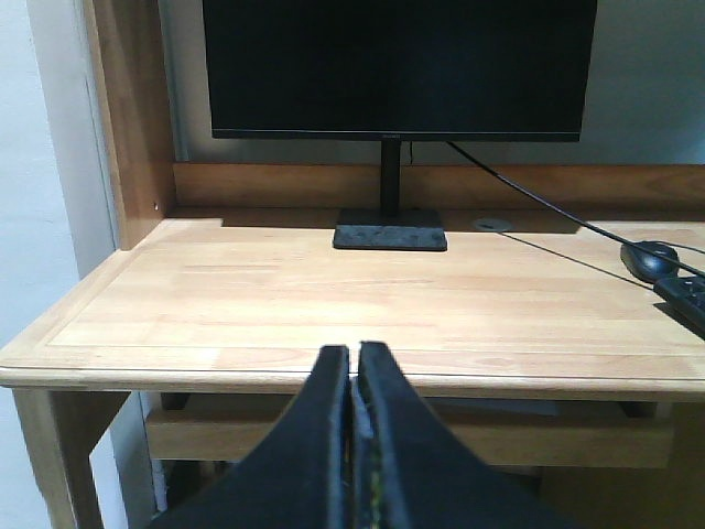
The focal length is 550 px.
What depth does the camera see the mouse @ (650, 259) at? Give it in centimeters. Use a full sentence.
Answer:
Measured from the camera, the mouse @ (650, 259) is 71.8 cm away.
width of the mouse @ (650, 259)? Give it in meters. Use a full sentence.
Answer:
The mouse @ (650, 259) is roughly 0.065 m across.
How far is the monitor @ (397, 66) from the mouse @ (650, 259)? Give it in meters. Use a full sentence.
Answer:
Measured in 3D, the distance from the monitor @ (397, 66) to the mouse @ (650, 259) is 0.426 m.
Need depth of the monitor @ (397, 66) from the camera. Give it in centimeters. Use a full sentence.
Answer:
The distance between the lens and the monitor @ (397, 66) is 77.6 cm.
